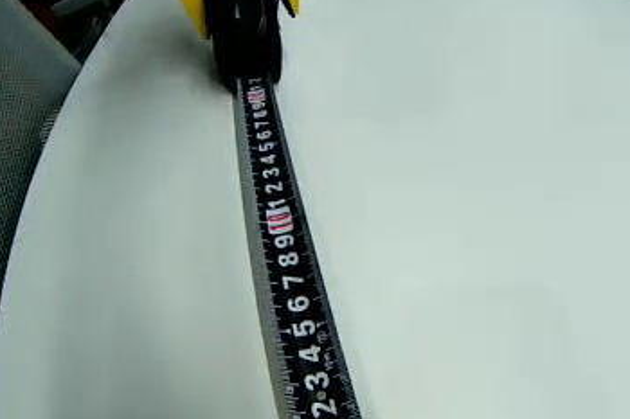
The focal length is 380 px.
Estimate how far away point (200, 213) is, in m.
0.185
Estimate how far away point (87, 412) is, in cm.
13.3
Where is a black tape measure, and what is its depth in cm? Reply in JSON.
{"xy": [306, 360], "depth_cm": 13.2}
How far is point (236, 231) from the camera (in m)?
0.179
